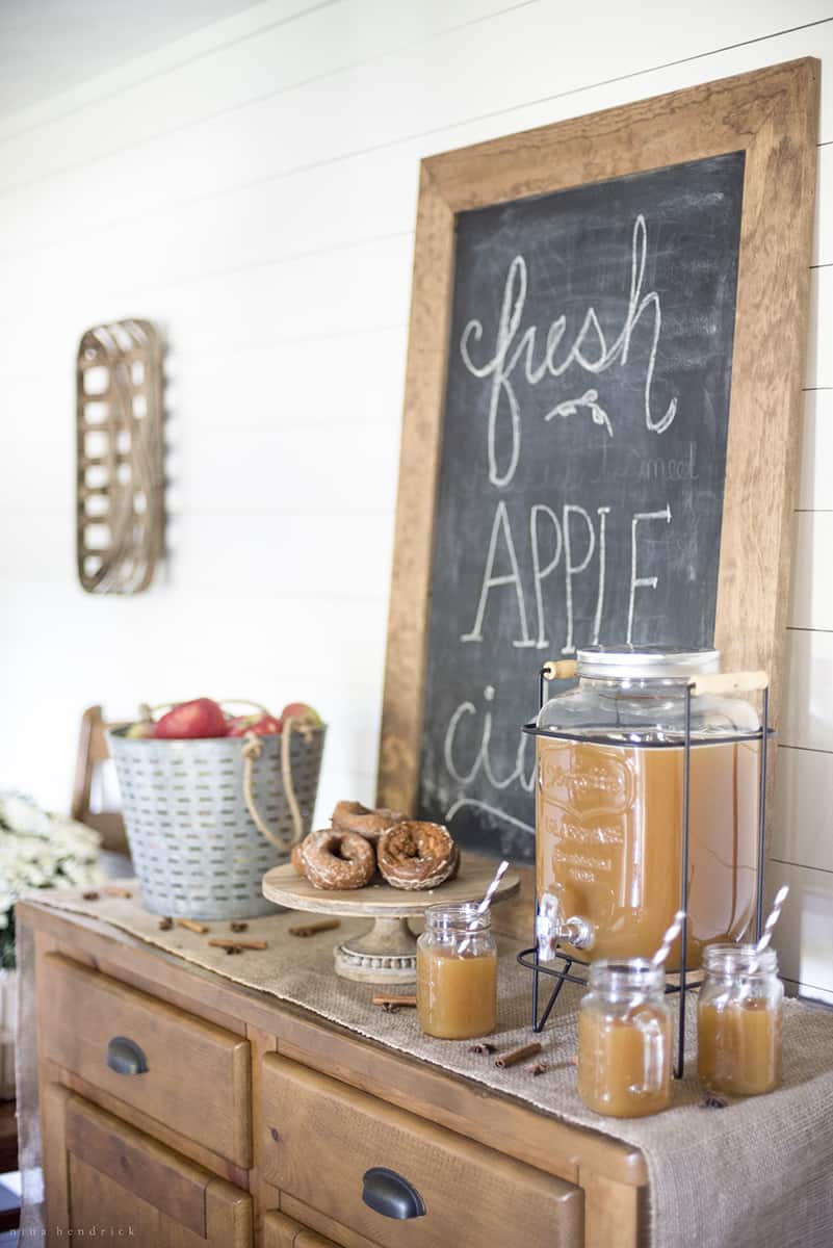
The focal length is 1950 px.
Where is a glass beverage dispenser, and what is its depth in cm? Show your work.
Pixel: (645, 804)
Edge pixels: (630, 956), (659, 649)
Apparent size = √((659 - 630)² + (956 - 649)²) = 308 px
Actual size ≈ 29.0 cm
Depth = focal length · actual size / apparent size = 1950 · 29.0 / 308 = 183.6 cm
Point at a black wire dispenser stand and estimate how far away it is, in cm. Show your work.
Pixel: (686, 982)
Edge pixels: (540, 1031), (764, 686)
Apparent size = √((764 - 540)² + (1031 - 686)²) = 411 px
Actual size ≈ 39.5 cm
Depth = focal length · actual size / apparent size = 1950 · 39.5 / 411 = 187.4 cm
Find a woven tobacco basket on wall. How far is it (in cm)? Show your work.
Pixel: (119, 457)
Edge pixels: (119, 592), (121, 322)
Apparent size = √((121 - 119)² + (592 - 322)²) = 270 px
Actual size ≈ 42.6 cm
Depth = focal length · actual size / apparent size = 1950 · 42.6 / 270 = 307.7 cm
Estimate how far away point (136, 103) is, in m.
3.050
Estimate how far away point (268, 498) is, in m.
2.786
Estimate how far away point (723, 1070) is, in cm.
173.9
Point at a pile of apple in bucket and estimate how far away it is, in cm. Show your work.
Pixel: (216, 800)
Edge pixels: (168, 912), (256, 703)
Apparent size = √((256 - 168)² + (912 - 703)²) = 227 px
Actual size ≈ 26.6 cm
Depth = focal length · actual size / apparent size = 1950 · 26.6 / 227 = 228.5 cm
